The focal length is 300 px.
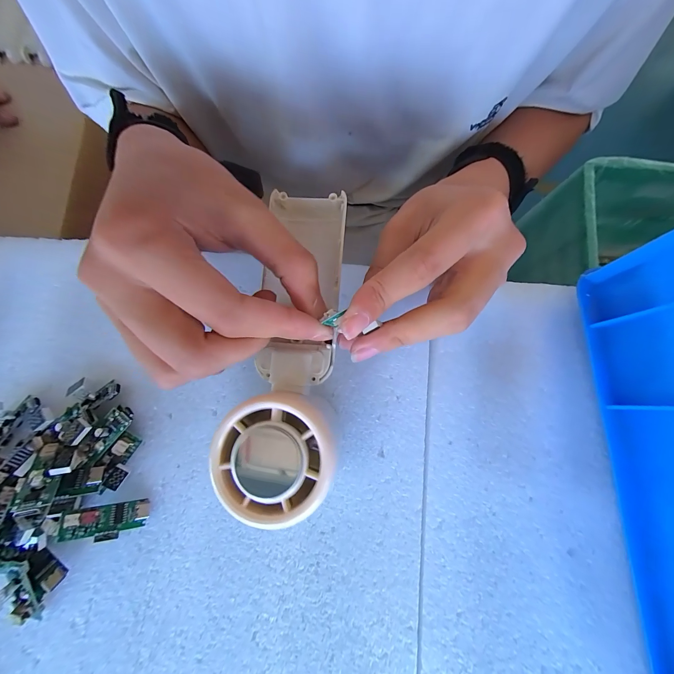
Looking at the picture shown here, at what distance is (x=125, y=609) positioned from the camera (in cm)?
16.6

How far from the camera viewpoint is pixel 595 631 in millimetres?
166

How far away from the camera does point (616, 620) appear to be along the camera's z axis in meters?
0.166

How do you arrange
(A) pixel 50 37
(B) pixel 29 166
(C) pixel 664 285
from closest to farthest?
1. (C) pixel 664 285
2. (A) pixel 50 37
3. (B) pixel 29 166

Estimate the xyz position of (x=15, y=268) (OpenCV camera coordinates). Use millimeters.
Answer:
(-228, -49, 214)

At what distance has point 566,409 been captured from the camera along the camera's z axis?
190 mm

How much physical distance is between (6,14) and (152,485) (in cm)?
69.2

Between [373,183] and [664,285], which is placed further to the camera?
[373,183]

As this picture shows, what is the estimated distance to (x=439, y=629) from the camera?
0.162m

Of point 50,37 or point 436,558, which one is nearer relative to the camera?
point 436,558

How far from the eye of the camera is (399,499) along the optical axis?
176 millimetres

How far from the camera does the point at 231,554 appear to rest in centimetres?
17.0

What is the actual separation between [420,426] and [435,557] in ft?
0.233

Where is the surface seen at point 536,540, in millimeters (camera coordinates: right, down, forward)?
(114, 117, 172)

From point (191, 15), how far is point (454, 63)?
0.159 meters

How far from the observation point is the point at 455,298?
0.443 ft

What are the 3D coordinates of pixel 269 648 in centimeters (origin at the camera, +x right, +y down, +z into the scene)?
(-3.6, 16.8, 16.2)

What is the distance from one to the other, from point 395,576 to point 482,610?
0.051m

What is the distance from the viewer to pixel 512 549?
0.563 ft

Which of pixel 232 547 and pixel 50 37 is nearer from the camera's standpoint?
pixel 232 547

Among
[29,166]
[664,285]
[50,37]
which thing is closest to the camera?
[664,285]

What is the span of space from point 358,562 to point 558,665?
0.385ft

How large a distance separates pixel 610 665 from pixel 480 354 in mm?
178
